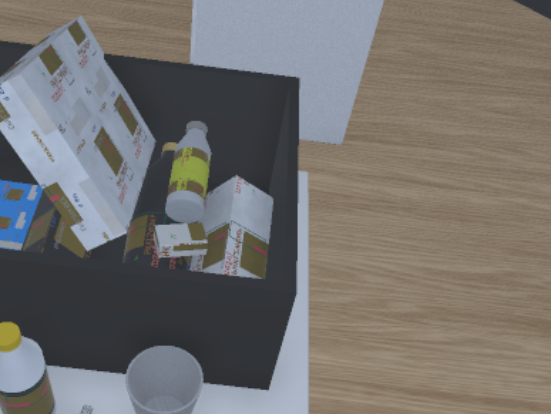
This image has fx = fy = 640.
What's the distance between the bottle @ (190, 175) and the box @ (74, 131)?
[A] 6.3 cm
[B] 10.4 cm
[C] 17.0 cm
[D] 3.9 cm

[C] 17.0 cm

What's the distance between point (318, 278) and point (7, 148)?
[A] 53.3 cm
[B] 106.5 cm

[B] 106.5 cm

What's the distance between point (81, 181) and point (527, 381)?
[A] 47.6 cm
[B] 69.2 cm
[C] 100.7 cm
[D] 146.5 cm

[D] 146.5 cm

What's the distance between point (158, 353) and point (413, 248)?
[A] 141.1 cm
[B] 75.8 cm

[A] 141.1 cm

